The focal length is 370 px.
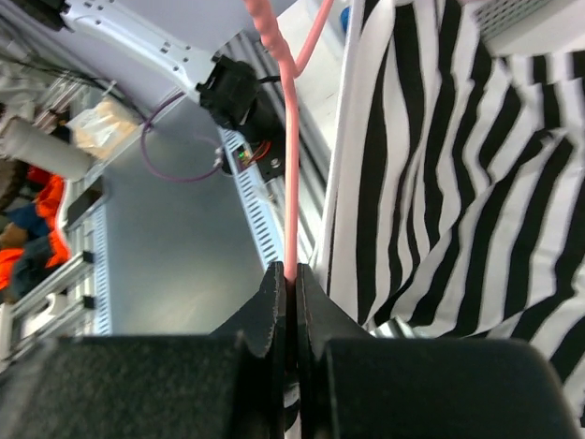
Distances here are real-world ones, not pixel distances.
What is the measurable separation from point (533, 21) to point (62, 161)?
3.188ft

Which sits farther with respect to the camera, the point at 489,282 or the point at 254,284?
the point at 254,284

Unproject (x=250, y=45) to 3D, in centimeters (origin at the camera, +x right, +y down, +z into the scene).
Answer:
(-8.7, -36.1, 76.0)

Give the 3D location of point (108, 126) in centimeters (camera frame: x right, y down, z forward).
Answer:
(-42.9, -21.6, 85.3)

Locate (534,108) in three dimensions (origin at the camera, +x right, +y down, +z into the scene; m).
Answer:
(0.262, -0.121, 0.390)

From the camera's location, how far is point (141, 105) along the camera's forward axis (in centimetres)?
84.1

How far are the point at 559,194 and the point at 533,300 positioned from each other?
0.112m

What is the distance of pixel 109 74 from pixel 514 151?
76.0 centimetres

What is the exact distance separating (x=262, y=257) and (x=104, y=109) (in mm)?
580

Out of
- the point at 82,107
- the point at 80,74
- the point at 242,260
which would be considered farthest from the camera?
the point at 82,107

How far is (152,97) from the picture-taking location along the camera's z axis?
838 mm

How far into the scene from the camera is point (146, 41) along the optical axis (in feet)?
1.620

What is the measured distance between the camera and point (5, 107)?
1183 mm

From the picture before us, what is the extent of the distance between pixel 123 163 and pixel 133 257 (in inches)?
10.54

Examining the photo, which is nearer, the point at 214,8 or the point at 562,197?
the point at 562,197

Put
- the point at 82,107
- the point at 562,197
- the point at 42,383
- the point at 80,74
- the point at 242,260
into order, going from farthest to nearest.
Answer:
the point at 82,107, the point at 80,74, the point at 242,260, the point at 562,197, the point at 42,383

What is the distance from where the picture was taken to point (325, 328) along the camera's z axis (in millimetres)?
81

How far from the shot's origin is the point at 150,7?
2.317 feet

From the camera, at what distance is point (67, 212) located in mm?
898

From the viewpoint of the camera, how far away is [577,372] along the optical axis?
0.308m

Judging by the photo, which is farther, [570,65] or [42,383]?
[570,65]

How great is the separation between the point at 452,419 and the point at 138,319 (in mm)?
687

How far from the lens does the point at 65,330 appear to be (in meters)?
0.727
